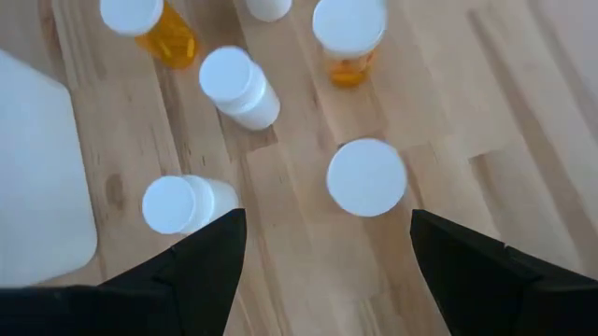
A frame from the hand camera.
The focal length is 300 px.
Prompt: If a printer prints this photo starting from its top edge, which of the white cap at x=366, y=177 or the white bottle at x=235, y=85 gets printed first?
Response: the white bottle

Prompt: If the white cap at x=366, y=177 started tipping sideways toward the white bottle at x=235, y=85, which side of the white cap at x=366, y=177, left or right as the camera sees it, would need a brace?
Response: left

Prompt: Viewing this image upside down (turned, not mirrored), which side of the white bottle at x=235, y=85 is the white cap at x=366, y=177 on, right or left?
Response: left

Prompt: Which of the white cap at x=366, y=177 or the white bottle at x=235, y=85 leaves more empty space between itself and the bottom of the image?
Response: the white bottle

